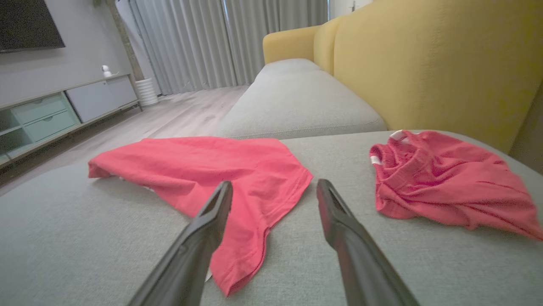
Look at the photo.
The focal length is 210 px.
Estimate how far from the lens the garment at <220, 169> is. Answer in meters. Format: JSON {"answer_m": 0.315}
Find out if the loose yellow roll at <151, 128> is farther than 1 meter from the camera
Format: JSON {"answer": null}
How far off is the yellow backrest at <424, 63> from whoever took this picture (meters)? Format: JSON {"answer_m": 0.476}
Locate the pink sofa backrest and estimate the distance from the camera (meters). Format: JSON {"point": null, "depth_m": null}
